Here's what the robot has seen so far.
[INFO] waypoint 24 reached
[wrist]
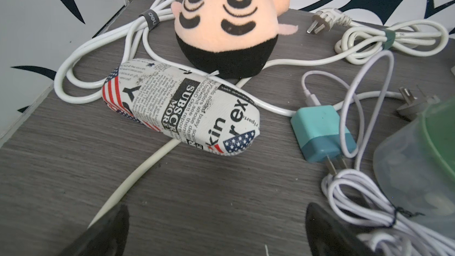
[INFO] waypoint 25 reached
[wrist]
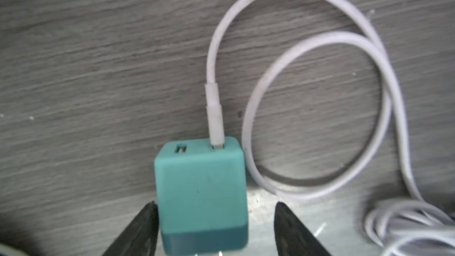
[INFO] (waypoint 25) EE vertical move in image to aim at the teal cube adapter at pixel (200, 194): up
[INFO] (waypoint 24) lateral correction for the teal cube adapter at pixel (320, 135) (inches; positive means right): +3.8
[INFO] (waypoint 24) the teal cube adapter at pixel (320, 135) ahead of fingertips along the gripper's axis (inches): 3.0
